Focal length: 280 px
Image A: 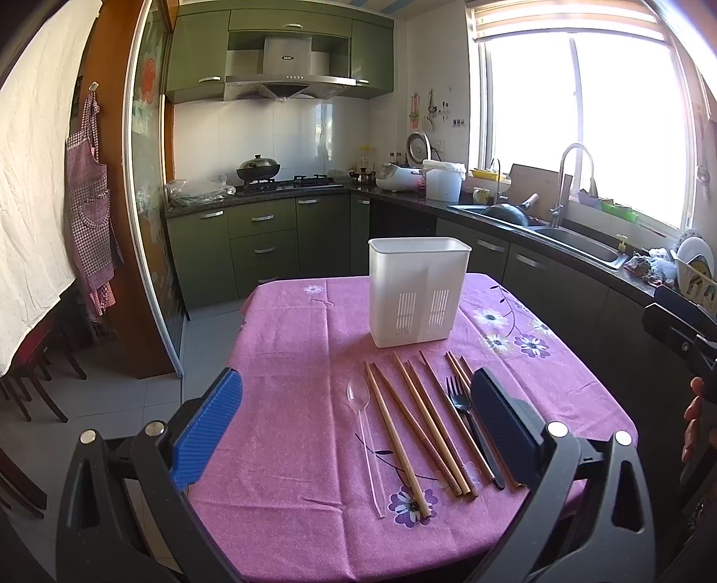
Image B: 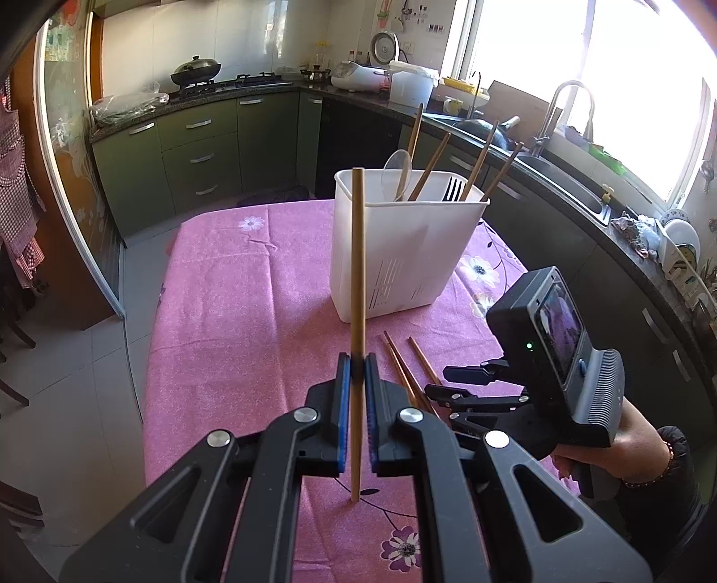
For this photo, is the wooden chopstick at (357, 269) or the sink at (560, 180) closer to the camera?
wooden chopstick
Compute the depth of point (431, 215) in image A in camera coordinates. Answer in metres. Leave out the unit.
1.20
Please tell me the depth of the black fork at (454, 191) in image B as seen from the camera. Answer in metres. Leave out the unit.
0.27
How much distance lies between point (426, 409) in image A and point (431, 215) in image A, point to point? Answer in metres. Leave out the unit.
1.06
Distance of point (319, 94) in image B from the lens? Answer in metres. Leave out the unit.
1.19
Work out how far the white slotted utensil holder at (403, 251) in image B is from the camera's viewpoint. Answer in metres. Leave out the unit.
0.24
